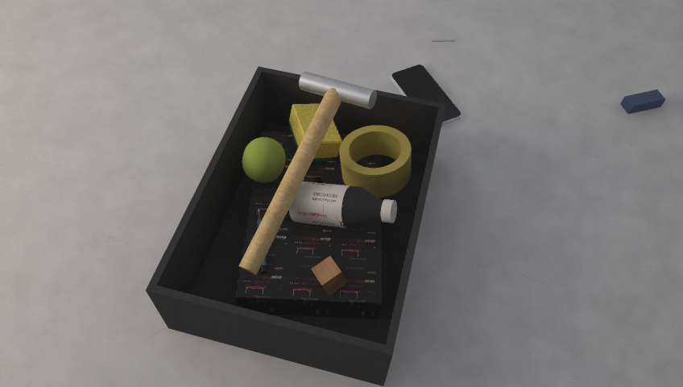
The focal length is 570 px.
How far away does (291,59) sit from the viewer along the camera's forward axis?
3.550ft

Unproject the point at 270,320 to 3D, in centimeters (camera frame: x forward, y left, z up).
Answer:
(65.5, 8.2, -14.7)

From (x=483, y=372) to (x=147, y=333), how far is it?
1.484ft

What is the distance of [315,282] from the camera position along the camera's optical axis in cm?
75.2

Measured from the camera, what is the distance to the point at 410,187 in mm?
912

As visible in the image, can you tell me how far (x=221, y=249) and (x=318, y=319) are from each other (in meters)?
0.182

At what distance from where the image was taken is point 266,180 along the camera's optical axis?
0.814 metres

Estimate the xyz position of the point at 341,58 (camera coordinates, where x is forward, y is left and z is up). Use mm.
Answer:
(1087, -1, 259)

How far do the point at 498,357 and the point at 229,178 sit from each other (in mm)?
459

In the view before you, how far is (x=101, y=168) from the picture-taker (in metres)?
0.923

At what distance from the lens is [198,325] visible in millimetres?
727

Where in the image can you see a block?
(643, 101)

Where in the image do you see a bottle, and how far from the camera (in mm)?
[339, 206], 735 mm

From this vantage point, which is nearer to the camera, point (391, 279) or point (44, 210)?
point (391, 279)

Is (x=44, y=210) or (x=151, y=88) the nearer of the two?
(x=44, y=210)

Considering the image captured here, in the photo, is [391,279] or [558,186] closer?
[391,279]

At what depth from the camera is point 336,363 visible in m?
0.707

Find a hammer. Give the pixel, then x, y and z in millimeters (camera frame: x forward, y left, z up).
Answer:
(304,157), at (752, 50, 48)

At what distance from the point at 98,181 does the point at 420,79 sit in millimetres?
585

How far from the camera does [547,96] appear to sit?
104.1 cm
